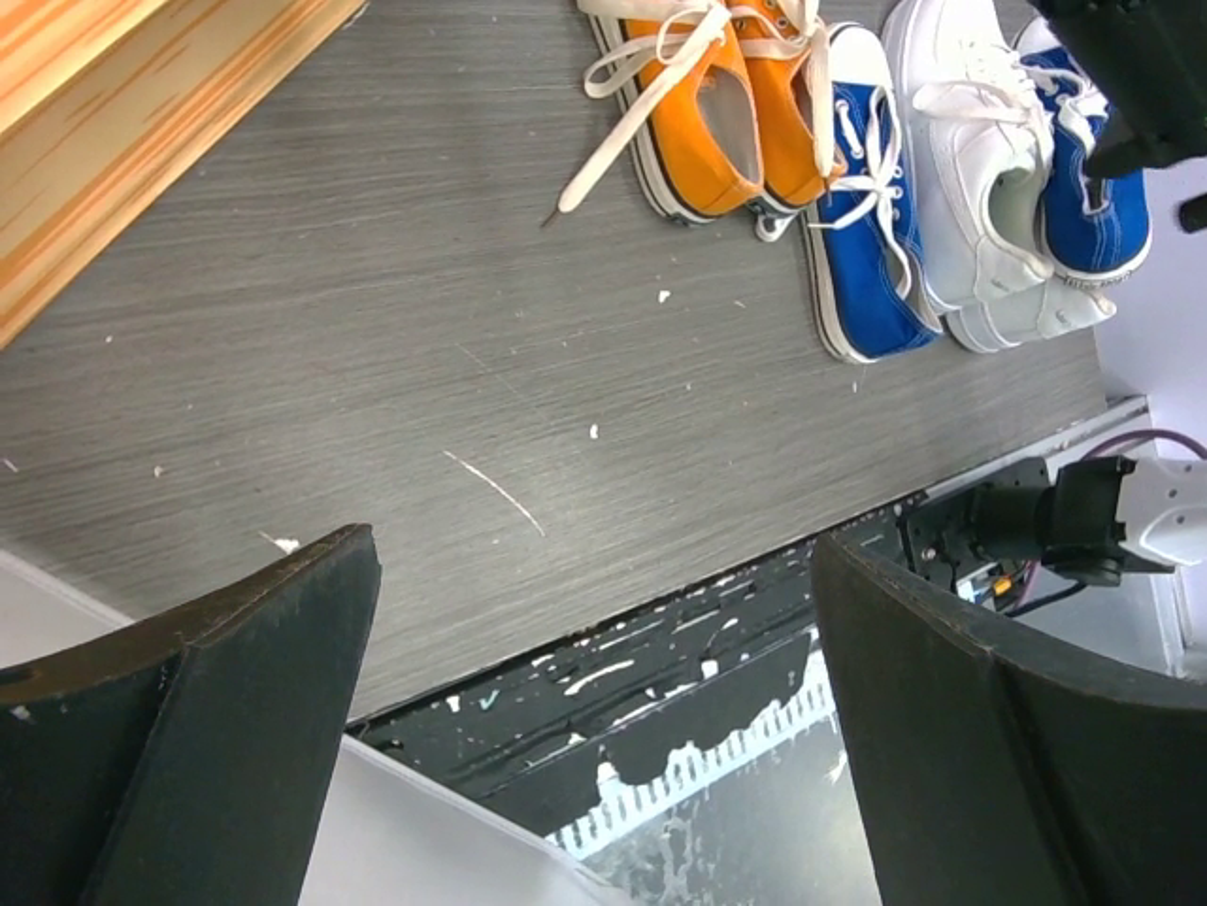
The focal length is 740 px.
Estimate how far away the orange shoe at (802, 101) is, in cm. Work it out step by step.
True size ≈ 4.8 cm
Opposite edges: (757, 108), (831, 98)
Apparent size = √((831 - 757)² + (108 - 98)²) = 75 px
Distance from the camera = focal length · true size / apparent size = 740 · 4.8 / 75 = 47.4 cm
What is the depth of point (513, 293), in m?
0.445
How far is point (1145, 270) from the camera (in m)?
0.752
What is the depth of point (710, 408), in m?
0.511
